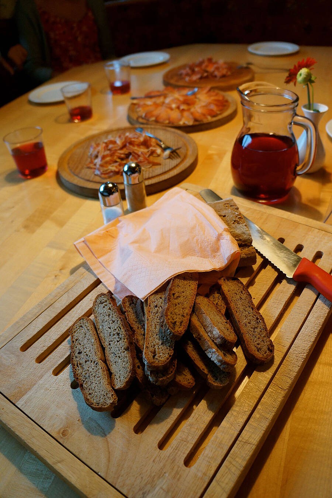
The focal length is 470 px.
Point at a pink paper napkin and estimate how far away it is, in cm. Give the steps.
Location: (159, 245)
Endpoints: (85, 259), (228, 232)
Apparent size = sqrt((228 - 85)^2 + (259 - 232)^2) = 146 px
Real size: about 21.1 cm
Distance = focal length * real size / apparent size = 470 * 21.1 / 146 = 67.9 cm
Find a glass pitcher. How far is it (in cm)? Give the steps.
Location: (269, 143)
Endpoints: (266, 201), (272, 85)
Apparent size = sqrt((272 - 266)^2 + (201 - 85)^2) = 116 px
Real size: about 19.6 cm
Distance = focal length * real size / apparent size = 470 * 19.6 / 116 = 79.4 cm
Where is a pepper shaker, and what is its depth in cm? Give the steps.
Location: (134, 186)
Endpoints: (131, 162), (137, 210)
Apparent size = sqrt((137 - 131)^2 + (210 - 162)^2) = 48 px
Real size: about 8.2 cm
Distance = focal length * real size / apparent size = 470 * 8.2 / 48 = 80.3 cm
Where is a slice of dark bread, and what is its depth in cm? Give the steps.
Location: (115, 340)
Endpoints: (103, 293), (127, 387)
Apparent size = sqrt((127 - 103)^2 + (387 - 293)^2) = 97 px
Real size: about 12.4 cm
Distance = focal length * real size / apparent size = 470 * 12.4 / 97 = 60.1 cm
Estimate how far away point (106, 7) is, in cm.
198.4
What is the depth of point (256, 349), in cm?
59.5
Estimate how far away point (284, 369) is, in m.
0.586
